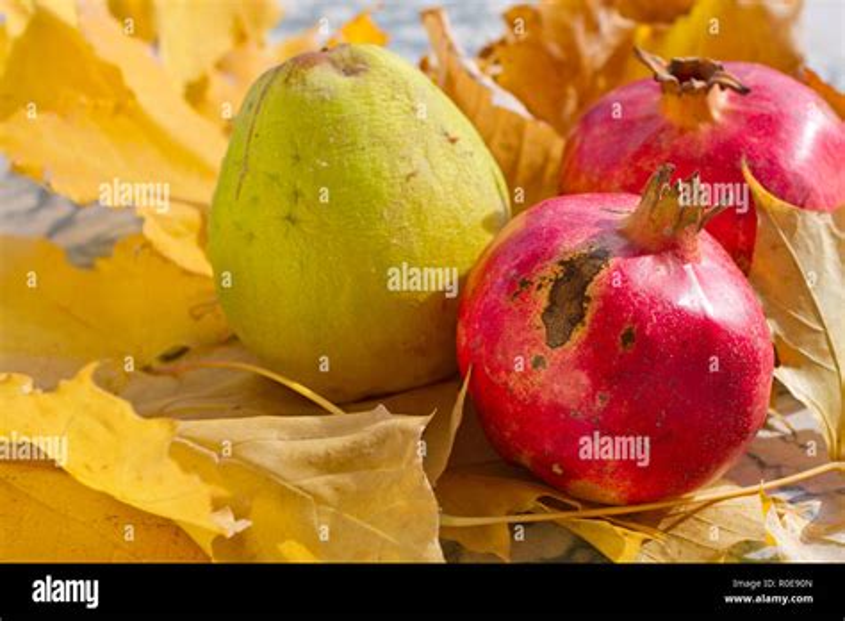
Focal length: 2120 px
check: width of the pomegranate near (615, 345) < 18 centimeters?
Yep
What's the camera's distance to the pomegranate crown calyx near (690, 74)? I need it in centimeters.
61.7
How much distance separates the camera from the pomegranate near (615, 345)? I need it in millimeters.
544
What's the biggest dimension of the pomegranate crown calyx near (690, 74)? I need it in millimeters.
35
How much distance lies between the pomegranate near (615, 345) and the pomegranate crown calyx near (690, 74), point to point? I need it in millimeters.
110
